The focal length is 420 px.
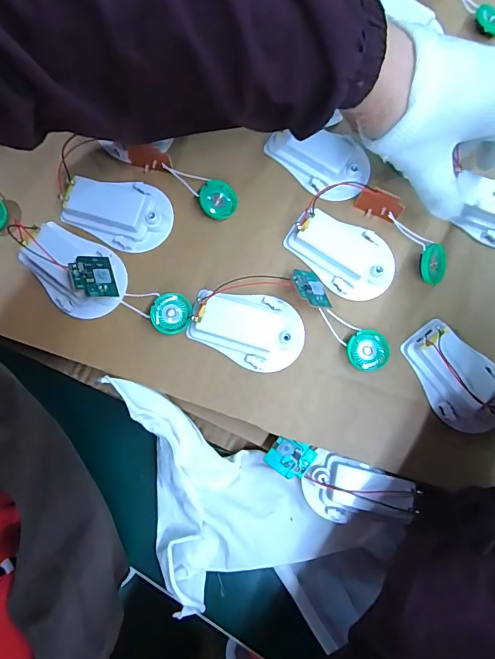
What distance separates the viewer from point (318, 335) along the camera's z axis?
0.301 m

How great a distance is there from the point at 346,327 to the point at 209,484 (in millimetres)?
152

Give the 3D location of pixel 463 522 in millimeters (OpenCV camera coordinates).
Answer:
(109, 98, 213)

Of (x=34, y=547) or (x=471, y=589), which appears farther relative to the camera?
(x=34, y=547)

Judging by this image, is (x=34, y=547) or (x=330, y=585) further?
(x=330, y=585)

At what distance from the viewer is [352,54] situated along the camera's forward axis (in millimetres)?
208

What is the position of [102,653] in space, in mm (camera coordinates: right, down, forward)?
(-74, 166, 215)

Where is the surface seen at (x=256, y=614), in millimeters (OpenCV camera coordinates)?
(7, 225, 333)

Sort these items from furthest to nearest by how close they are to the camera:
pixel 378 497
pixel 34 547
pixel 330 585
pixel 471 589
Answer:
1. pixel 330 585
2. pixel 378 497
3. pixel 34 547
4. pixel 471 589

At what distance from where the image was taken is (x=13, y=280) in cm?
30.8

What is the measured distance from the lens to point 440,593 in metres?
0.201

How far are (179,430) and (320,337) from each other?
12.1 centimetres

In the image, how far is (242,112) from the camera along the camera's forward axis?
24.2 centimetres

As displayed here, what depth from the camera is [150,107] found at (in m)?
0.230

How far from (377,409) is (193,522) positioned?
0.157 m

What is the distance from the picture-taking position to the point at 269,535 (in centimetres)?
30.8

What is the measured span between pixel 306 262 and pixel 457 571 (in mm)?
203

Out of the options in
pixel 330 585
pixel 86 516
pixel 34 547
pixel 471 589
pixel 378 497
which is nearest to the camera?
pixel 471 589

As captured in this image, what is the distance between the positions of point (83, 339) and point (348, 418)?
194 mm

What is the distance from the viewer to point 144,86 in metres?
0.215

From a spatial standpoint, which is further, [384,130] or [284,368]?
[284,368]

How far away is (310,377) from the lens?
29.7cm

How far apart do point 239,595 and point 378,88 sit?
13.94 inches
